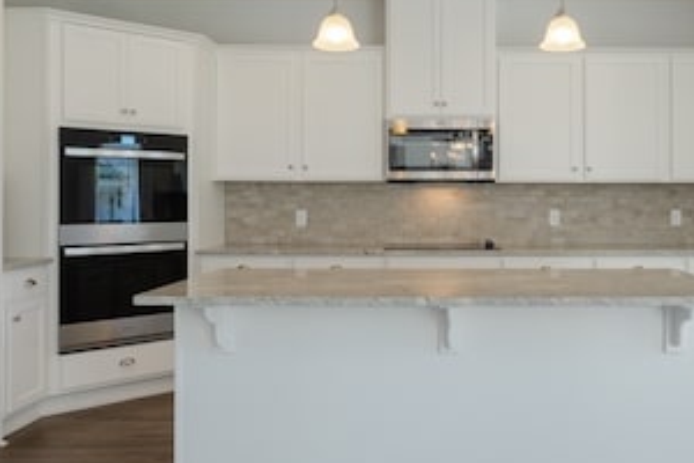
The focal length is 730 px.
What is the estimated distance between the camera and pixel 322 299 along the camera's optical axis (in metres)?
2.53

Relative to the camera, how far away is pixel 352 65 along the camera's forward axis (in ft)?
16.8

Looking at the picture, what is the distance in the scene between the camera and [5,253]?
455 cm

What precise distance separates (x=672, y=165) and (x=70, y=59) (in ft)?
12.9

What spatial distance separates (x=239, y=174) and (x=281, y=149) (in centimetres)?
34

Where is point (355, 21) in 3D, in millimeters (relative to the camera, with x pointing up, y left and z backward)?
(1550, -85, -5415)

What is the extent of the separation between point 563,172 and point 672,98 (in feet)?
3.06

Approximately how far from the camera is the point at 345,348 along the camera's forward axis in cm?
290

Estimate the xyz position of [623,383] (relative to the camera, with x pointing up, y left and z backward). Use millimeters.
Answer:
(-594, -1086, -2741)

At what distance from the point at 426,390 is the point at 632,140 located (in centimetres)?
295

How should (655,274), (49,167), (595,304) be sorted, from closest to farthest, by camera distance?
(595,304)
(655,274)
(49,167)

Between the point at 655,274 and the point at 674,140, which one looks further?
the point at 674,140

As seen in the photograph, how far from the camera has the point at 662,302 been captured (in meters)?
2.43

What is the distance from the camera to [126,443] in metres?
4.01

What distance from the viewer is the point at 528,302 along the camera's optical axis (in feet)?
8.05

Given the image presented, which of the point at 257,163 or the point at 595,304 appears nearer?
the point at 595,304

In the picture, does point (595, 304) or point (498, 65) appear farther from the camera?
point (498, 65)

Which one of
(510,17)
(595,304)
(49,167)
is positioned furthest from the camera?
(510,17)

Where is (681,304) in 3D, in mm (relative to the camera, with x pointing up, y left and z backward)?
(-261, -1192, -2456)

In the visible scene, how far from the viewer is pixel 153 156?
15.7ft

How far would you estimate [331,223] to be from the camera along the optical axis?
5506 millimetres

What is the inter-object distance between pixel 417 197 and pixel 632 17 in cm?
210

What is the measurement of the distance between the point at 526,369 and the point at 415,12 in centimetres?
294
